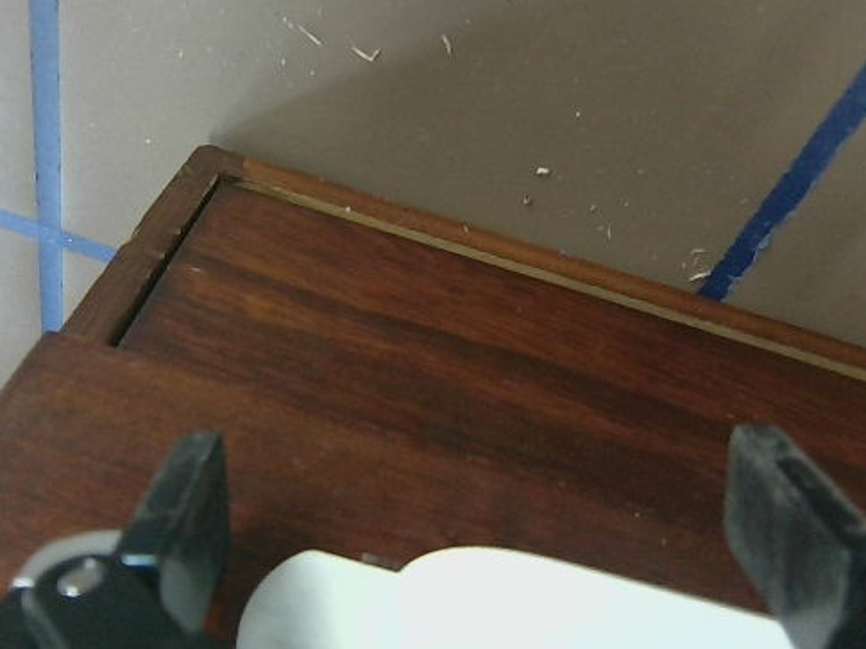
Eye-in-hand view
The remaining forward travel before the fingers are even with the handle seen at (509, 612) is 0.8 cm.
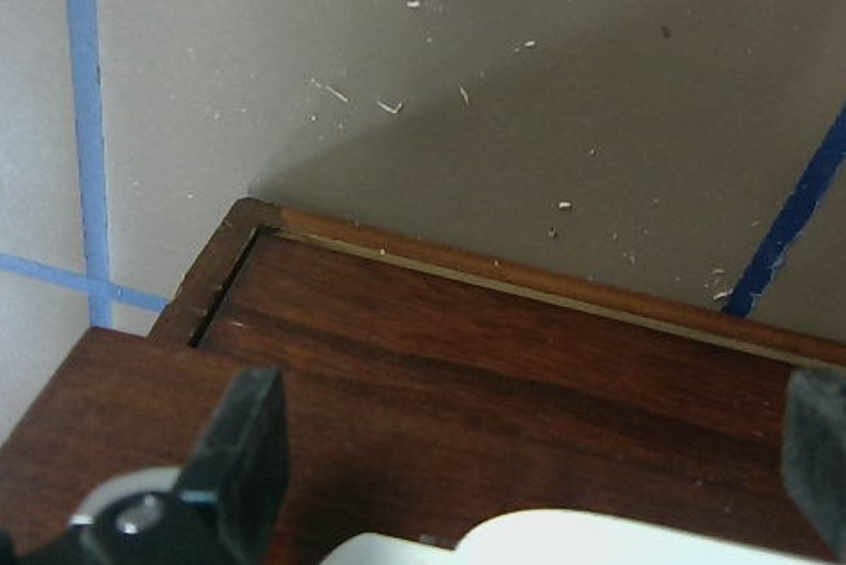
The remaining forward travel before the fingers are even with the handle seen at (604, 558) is 1.6 cm.
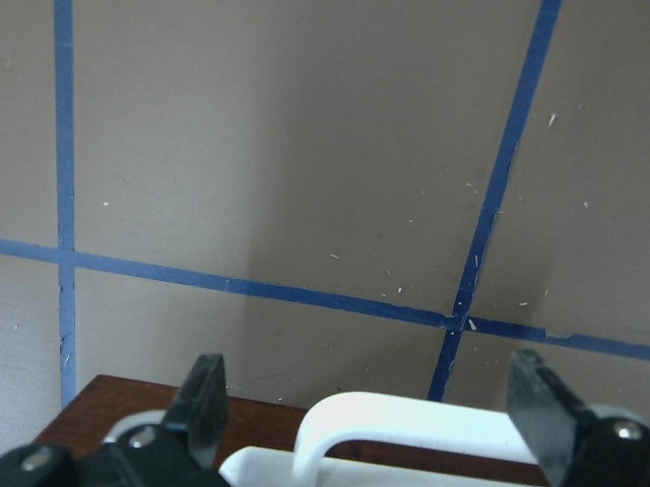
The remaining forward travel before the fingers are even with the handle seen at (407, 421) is 3.1 cm.
